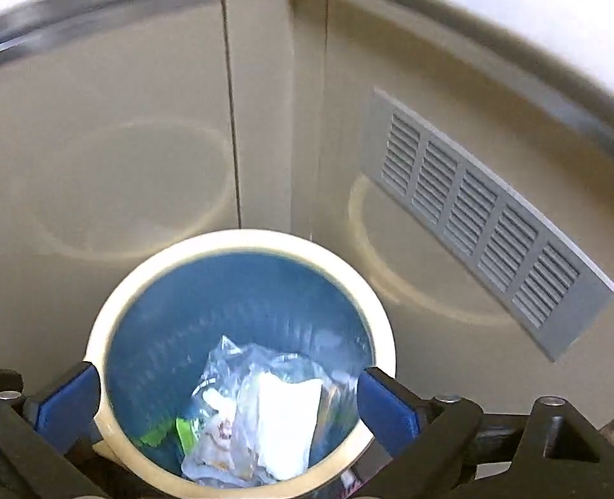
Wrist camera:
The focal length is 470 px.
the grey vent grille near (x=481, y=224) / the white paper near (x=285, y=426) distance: 36.5 cm.
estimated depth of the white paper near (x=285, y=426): 55.5 cm.
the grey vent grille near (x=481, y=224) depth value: 31.7 cm.
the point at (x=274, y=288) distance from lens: 53.2 cm.
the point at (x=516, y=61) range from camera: 23.6 cm.
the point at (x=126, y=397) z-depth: 46.3 cm.
